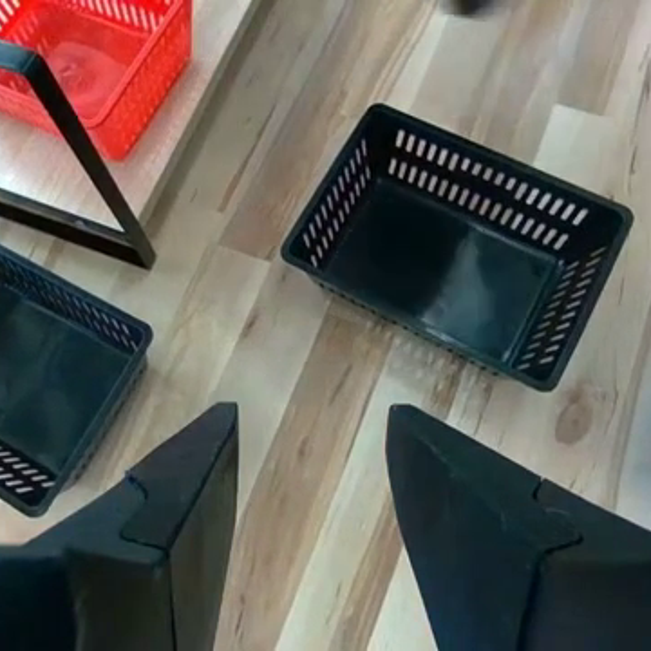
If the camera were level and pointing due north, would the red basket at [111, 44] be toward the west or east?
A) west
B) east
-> A
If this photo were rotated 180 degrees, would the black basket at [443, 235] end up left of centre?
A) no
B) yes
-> B
